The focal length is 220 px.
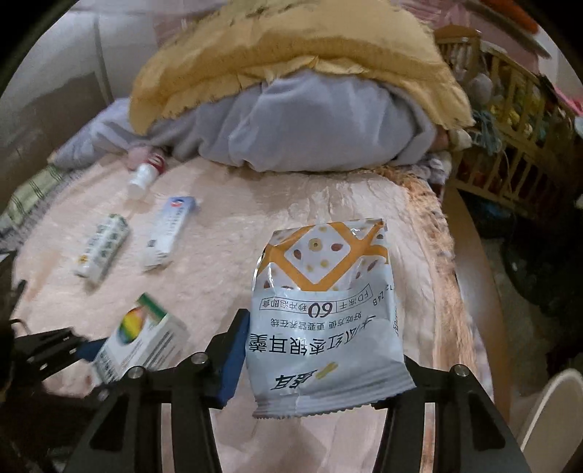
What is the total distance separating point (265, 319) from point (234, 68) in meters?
0.364

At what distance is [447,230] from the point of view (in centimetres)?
20.4

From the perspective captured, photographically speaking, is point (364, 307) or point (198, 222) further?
point (198, 222)

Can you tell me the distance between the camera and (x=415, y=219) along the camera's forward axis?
0.683 ft

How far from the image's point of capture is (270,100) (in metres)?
0.202

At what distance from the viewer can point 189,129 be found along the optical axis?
31.4 cm

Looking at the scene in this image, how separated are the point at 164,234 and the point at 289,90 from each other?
0.232 metres

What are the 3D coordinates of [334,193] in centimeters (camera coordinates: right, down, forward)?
(4.7, -7.3, 24.8)

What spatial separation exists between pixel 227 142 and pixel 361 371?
1.121ft

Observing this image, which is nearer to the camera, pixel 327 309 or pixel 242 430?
pixel 327 309

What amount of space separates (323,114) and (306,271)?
0.604 ft

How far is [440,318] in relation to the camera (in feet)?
0.494

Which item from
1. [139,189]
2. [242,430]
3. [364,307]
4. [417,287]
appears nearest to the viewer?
[364,307]

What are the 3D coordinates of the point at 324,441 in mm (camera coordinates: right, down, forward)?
(21, 124, 112)

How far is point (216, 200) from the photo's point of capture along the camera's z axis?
1.012 feet

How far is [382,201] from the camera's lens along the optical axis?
0.226 m

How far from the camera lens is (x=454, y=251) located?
0.209 meters

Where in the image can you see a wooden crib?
(510, 120)

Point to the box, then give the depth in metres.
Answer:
(142, 338), 0.121 metres
